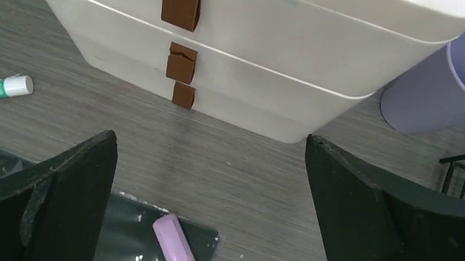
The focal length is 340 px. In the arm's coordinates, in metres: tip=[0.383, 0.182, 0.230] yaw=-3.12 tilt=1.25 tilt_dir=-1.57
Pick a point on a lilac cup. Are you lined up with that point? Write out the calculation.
Lilac cup: pixel (443, 81)
Going straight down, the gripper lands at: (199, 195)
Error right in the image ≈ 0.198 m
Error up in the image ≈ 0.083 m
Image right, in the arm's axes = (cos(yaw), sin(yaw)) = (cos(-3.12), sin(-3.12)) = (-1.000, -0.022)
Image up, in the arm's axes = (-sin(yaw), cos(yaw)) = (0.022, -1.000)
Move = error right · image right + error up · image up = 0.198 · (-1.000, -0.022) + 0.083 · (0.022, -1.000) = (-0.196, -0.087) m
Goal = tip + move = (0.383, 0.182) + (-0.196, -0.087) = (0.187, 0.095) m
Distance to move = √((-0.196)² + (-0.087)²) = 0.214 m
Lined up (within 0.02 m)? 0.214 ≥ 0.02, so no
